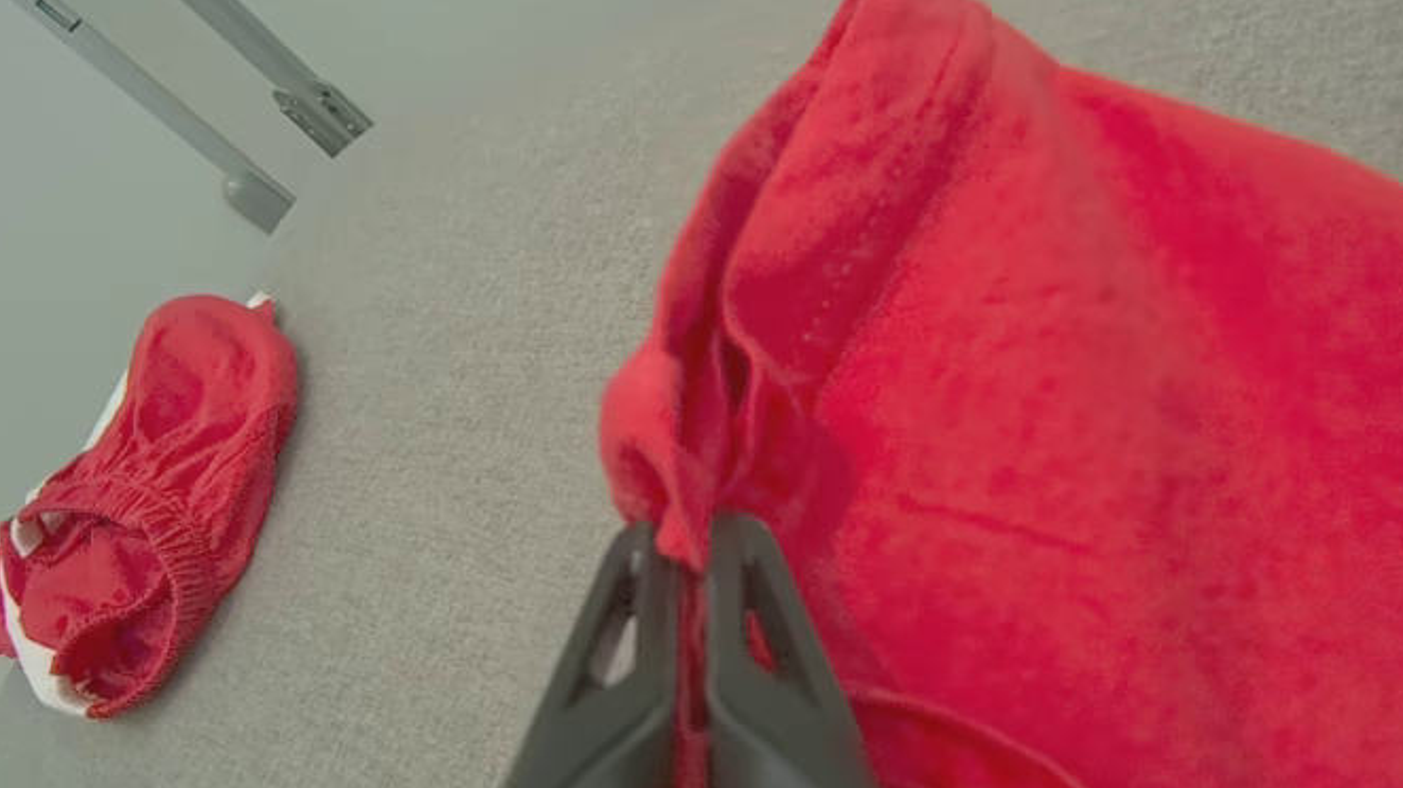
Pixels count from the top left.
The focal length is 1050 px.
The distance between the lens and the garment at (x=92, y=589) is 417 mm.
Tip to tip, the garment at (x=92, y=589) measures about 174 mm.
